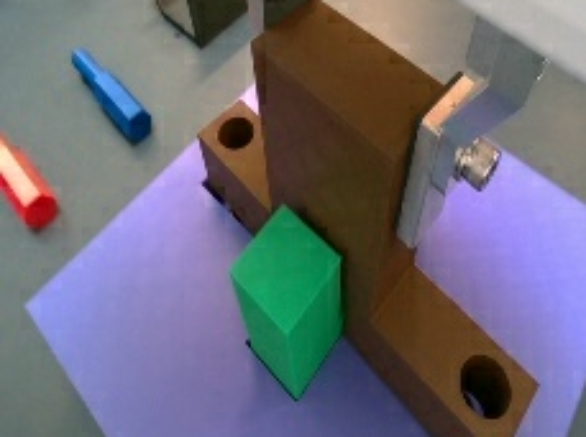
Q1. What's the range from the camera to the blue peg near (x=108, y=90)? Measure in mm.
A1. 323 mm.

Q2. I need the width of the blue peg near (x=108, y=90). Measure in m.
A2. 0.025 m.

